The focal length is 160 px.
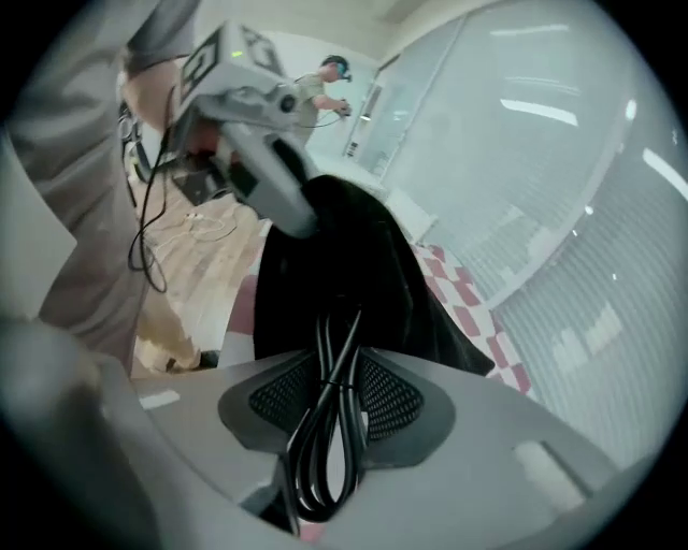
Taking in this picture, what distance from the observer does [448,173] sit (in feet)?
1.84

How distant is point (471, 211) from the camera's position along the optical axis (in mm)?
469

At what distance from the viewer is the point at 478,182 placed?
435 mm

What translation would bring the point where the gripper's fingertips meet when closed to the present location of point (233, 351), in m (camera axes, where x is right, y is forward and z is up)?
(-0.096, 0.023, -0.023)

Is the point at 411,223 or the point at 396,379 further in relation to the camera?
the point at 411,223

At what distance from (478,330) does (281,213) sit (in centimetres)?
43.5

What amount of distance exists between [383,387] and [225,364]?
0.450 feet

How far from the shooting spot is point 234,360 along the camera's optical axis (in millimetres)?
125

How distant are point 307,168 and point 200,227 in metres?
1.77

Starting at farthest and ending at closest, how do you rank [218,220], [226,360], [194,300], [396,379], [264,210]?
[218,220] > [194,300] > [226,360] > [264,210] > [396,379]

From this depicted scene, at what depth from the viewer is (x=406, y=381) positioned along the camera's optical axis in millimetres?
63

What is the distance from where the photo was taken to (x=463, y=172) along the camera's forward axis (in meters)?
0.49

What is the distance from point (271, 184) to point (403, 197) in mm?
754

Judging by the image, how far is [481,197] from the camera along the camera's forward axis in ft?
1.42

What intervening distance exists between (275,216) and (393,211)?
2.509 ft

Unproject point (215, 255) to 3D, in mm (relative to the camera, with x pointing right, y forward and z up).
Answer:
(-1003, 1101, 138)

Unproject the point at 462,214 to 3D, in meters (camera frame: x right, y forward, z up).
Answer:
(0.444, 0.502, 0.215)

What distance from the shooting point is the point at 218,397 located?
1.64 inches

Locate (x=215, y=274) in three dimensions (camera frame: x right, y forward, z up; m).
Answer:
(-0.900, 0.992, -0.014)

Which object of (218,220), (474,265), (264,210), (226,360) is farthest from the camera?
(218,220)

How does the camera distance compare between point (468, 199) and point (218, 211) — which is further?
point (218, 211)

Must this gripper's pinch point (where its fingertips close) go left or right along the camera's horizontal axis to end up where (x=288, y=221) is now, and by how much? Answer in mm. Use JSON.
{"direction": "left", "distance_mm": 28}

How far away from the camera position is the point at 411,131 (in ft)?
2.69

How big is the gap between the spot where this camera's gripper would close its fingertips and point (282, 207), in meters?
0.10

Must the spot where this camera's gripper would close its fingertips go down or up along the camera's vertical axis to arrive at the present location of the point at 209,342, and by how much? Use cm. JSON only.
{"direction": "down", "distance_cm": 32.7}

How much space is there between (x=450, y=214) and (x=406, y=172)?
0.47m

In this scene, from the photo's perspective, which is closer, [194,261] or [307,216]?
[307,216]
